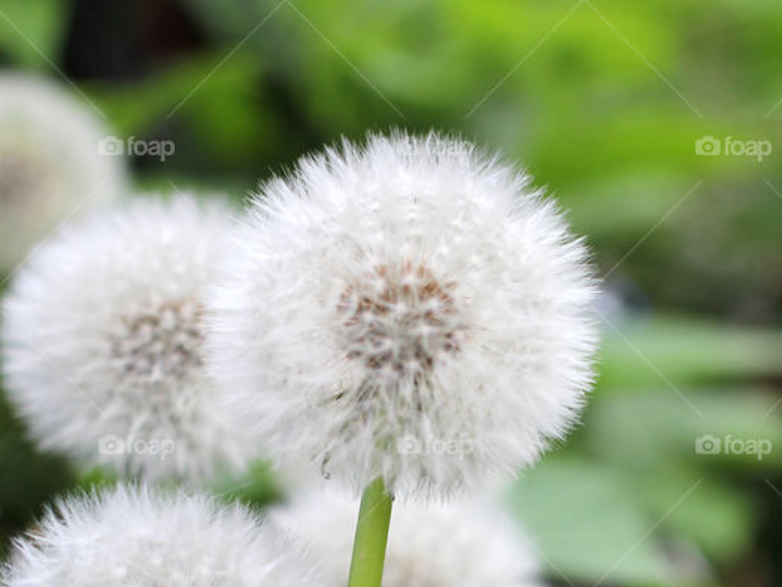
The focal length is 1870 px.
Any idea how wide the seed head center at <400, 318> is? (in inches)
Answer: 0.5in
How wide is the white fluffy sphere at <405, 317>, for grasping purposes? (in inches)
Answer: 1.8in
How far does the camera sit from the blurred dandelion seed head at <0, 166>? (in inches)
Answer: 15.1in
